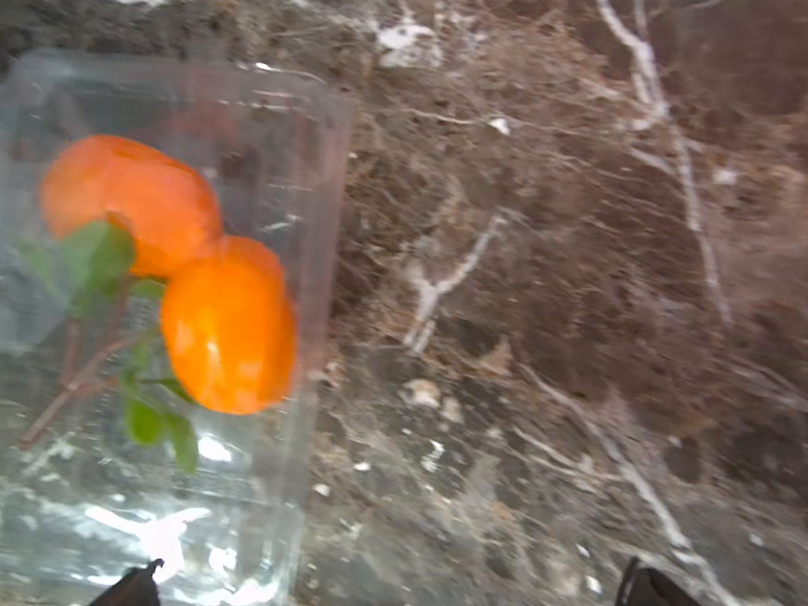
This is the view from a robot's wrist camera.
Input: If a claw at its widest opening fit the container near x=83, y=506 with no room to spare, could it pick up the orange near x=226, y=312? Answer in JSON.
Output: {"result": "yes"}
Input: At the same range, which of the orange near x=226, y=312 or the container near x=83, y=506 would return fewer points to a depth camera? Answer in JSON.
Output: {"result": "the orange"}
